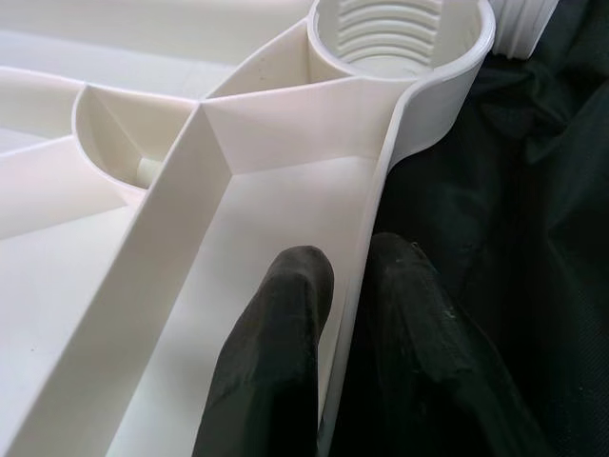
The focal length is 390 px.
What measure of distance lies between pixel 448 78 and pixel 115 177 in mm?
120

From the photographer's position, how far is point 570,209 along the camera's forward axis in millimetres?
112

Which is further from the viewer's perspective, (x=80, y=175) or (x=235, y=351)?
(x=80, y=175)

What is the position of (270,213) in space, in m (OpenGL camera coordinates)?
(-0.014, 0.005, -0.143)

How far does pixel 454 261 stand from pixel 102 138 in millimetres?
131

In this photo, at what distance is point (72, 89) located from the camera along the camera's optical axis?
152 millimetres

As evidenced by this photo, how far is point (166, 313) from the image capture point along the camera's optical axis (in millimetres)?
126

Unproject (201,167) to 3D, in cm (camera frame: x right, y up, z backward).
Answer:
(-3.8, 2.1, -13.6)

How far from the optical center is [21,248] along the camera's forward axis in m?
0.151

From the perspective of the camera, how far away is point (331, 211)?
138 millimetres

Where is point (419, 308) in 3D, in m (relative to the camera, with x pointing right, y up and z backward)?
(0.018, -0.013, -0.063)

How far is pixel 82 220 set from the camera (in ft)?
0.501

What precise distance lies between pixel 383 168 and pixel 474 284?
4.6 cm

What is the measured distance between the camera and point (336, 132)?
135 millimetres

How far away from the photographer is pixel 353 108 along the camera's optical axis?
124mm

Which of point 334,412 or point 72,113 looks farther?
point 72,113

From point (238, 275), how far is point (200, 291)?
14mm

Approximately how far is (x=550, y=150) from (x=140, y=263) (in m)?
0.137

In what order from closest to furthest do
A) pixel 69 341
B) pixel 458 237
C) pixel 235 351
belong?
pixel 235 351, pixel 69 341, pixel 458 237

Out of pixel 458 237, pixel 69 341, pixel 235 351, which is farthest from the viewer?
pixel 458 237

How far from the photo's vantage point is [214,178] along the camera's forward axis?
0.144 m
